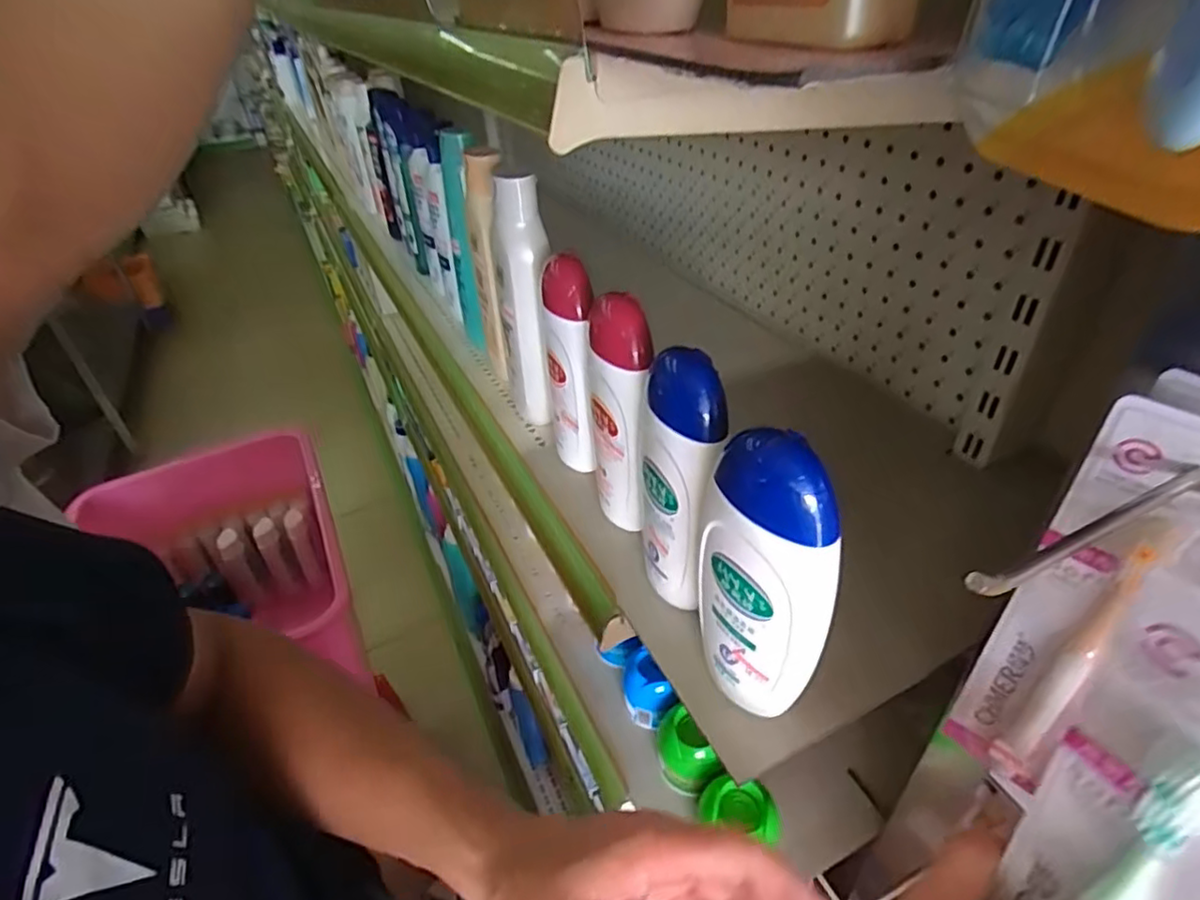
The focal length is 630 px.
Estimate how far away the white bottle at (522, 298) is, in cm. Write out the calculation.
Edges: (522, 171), (522, 418)
True size ≈ 21.1 cm
Size in pixels = 418 − 171 = 247 px
Distance from the camera = focal length × true size ÷ size in pixels = 630 × 21.1 ÷ 247 = 53.8 cm
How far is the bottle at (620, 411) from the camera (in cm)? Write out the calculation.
Edges: (623, 291), (621, 529)
True size ≈ 15.8 cm
Size in pixels = √((623 − 621)² + (529 − 291)²) = 238 px
Distance from the camera = focal length × true size ÷ size in pixels = 630 × 15.8 ÷ 238 = 41.8 cm
